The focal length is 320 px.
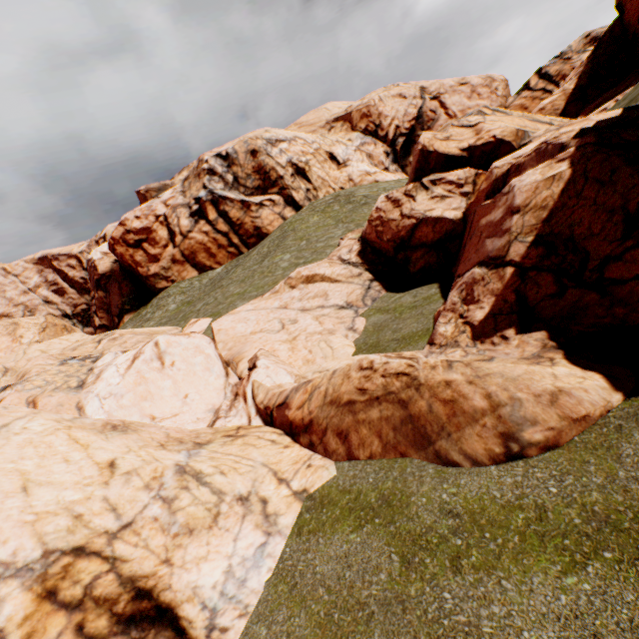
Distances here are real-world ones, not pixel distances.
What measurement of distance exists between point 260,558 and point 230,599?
2.31 ft

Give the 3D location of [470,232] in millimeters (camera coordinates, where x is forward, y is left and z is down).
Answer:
(12234, -5792, -3345)

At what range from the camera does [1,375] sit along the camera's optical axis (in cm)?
1777

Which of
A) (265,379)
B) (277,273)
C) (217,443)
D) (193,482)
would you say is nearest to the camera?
(193,482)

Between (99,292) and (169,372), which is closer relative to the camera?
(169,372)

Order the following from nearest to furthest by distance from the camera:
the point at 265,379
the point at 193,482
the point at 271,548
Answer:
the point at 271,548, the point at 193,482, the point at 265,379

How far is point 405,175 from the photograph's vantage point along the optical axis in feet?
186

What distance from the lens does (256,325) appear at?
14711mm

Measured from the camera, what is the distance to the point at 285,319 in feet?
49.9

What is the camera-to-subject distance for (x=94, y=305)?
164 feet

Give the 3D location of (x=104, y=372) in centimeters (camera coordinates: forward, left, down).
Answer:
(1006, 678, 168)

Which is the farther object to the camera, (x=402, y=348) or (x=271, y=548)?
(x=402, y=348)

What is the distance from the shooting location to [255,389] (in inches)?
396

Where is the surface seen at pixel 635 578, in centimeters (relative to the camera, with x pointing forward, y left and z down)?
(319, -315, 258)

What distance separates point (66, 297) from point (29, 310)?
25.5ft

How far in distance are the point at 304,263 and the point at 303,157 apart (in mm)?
28112

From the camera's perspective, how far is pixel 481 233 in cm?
1052

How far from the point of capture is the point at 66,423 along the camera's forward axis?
687cm

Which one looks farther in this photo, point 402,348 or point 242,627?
point 402,348

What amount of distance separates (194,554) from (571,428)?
21.2 ft

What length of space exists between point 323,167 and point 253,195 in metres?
11.6

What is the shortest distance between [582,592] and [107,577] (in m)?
6.32

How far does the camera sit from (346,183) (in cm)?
4856
